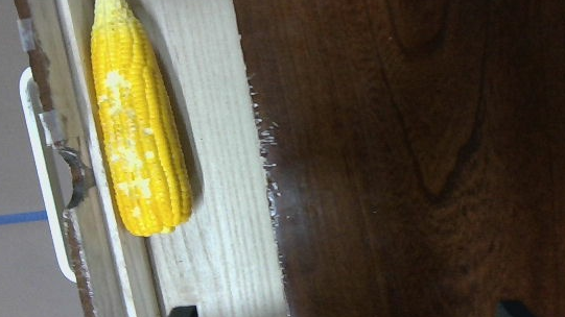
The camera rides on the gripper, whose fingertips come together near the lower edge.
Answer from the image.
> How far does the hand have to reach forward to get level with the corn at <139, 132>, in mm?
175 millimeters.
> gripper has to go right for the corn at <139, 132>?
No.
